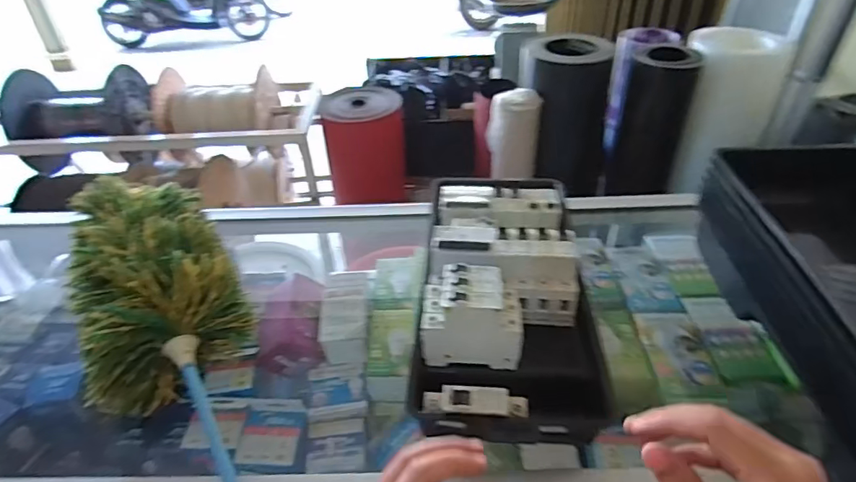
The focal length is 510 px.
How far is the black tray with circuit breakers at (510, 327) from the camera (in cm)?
46.3
